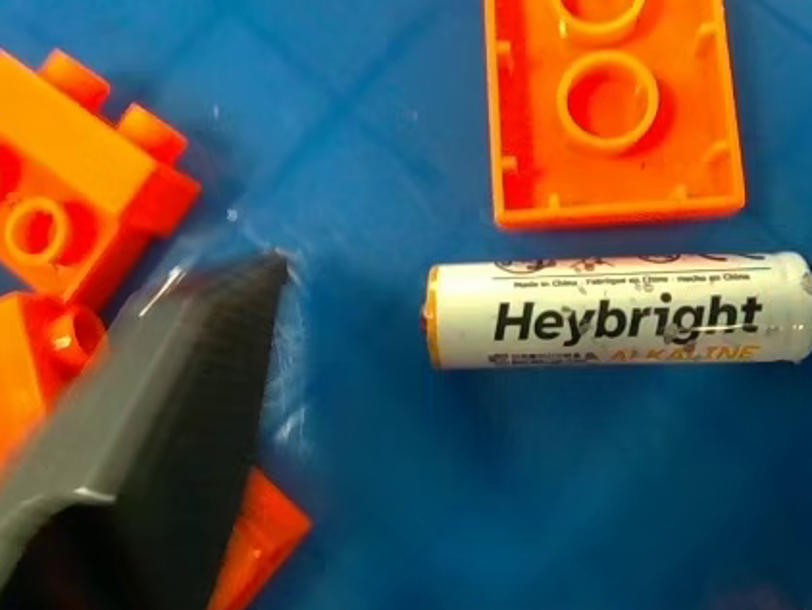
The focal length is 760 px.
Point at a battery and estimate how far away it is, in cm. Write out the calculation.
Location: (643, 308)
Opposite edges: (619, 258), (621, 361)
Span in pixels = √((621 − 619)² + (361 − 258)²) = 103 px
Real span ≈ 1.3 cm
Depth = focal length × real span / span in pixels = 760 × 1.3 / 103 = 9.6 cm
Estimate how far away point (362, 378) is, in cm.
10.8
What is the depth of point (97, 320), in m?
0.110
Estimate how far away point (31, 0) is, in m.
0.128
